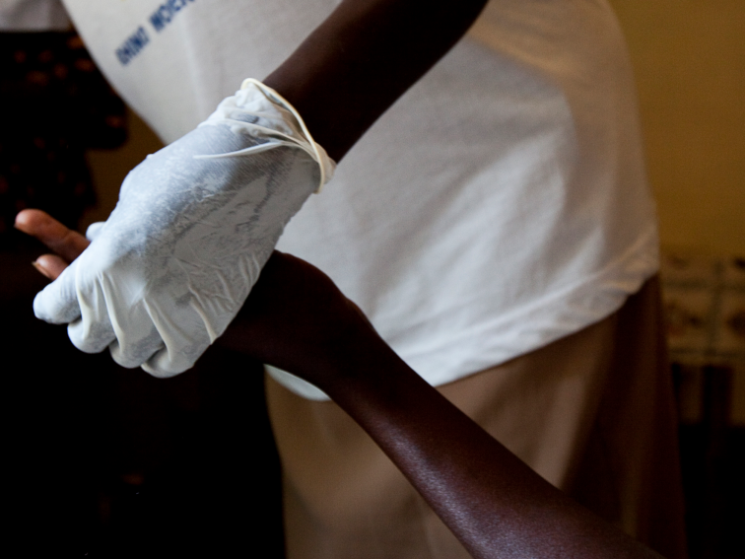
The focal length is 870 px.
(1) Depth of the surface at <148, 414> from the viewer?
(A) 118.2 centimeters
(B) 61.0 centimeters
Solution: B
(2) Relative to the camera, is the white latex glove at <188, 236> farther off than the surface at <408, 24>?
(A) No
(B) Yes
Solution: A
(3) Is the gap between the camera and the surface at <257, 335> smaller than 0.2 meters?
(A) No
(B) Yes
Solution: A
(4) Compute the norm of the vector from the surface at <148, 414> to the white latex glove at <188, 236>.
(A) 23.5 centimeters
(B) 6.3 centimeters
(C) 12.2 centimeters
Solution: A
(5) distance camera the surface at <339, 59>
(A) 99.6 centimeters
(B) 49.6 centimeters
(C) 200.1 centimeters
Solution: B
